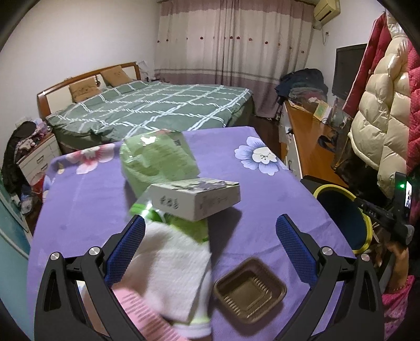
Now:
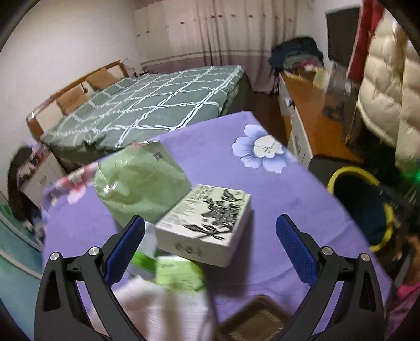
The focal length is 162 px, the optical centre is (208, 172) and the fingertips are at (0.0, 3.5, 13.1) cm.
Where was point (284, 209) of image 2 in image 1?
[274, 201]
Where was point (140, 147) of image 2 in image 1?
[164, 133]
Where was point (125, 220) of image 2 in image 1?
[140, 188]
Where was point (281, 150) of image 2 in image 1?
[275, 159]
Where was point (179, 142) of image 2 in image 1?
[191, 141]
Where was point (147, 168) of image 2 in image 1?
[167, 149]
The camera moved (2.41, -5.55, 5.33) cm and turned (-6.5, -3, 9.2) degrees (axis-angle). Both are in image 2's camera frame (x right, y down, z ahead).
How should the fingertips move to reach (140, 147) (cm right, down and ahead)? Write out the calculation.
In image 1: (164, 133)
Lens distortion: small
Without the rotation = (164, 133) rotated by (6.5, 3, -9.2) degrees = (164, 121)
Parallax in y = 121 - 147 = -26 px
Pixels from centre = 121 - 172 = -51 px
Depth = (focal length * move down - pixels from centre * move ahead) / parallax = (162 * (-5.55) - (-51) * 5.33) / (-26) = (-899.1 - (-271.83)) / (-26) = -627.27 / (-26) = 24.1 cm
Right of the camera: about -10.9 cm
Down from the camera: about -4.0 cm
Offset = (right, down, depth) - fingertips = (-10.9, -4.0, 24.1) - (0.0, 3.5, 13.1) = (-10.9, -7.5, 11.0) cm
Between the fingers? no
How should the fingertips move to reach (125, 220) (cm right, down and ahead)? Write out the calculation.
In image 1: (140, 188)
Lens distortion: too large to triangulate
Depth: about 20.4 cm
Right of the camera: about -12.0 cm
Down from the camera: about 6.9 cm
Offset = (right, down, depth) - fingertips = (-12.0, 6.9, 20.4) - (0.0, 3.5, 13.1) = (-12.0, 3.4, 7.3) cm
Between the fingers? no
